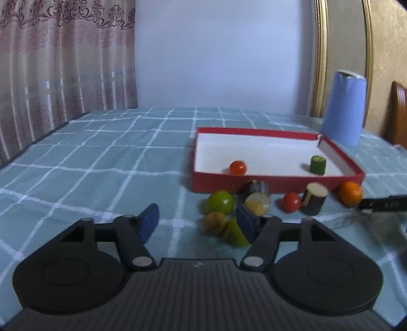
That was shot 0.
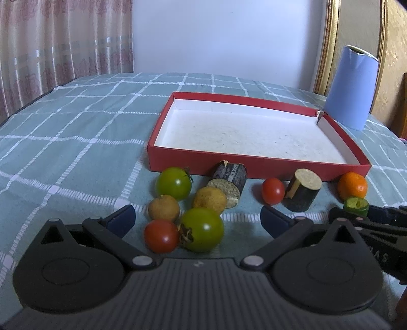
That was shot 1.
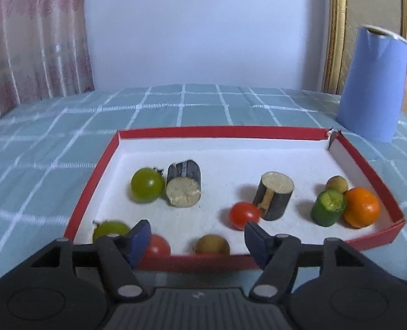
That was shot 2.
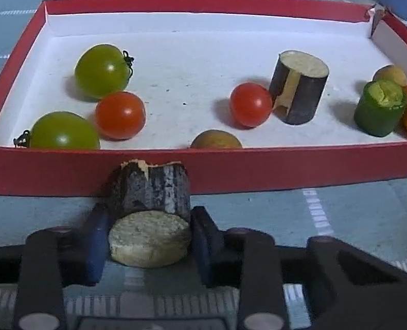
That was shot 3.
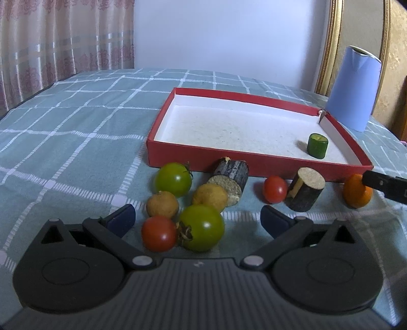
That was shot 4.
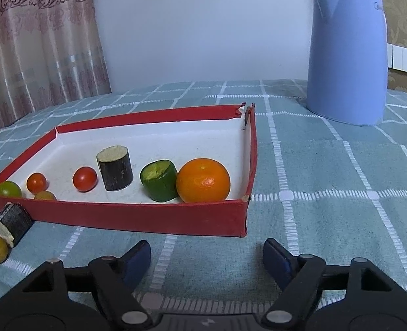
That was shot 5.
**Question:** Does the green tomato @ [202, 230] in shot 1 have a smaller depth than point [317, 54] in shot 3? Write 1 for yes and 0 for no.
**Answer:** 1

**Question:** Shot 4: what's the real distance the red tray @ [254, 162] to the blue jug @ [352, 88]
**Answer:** 43.5 cm

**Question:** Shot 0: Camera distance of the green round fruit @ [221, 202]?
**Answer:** 20.9 cm

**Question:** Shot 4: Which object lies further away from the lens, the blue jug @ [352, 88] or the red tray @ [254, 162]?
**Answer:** the blue jug

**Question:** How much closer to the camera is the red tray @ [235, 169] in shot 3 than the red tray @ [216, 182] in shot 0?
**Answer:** 7.7 cm

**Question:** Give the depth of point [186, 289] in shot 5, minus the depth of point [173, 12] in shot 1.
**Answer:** -77.2 cm

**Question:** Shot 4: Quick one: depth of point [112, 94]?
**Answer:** 38.4 cm

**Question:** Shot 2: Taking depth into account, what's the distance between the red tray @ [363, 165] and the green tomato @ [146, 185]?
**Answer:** 26.2 cm

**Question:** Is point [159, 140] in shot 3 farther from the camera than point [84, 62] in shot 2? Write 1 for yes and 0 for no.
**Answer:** 0

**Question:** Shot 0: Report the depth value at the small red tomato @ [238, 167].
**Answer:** 28.5 cm

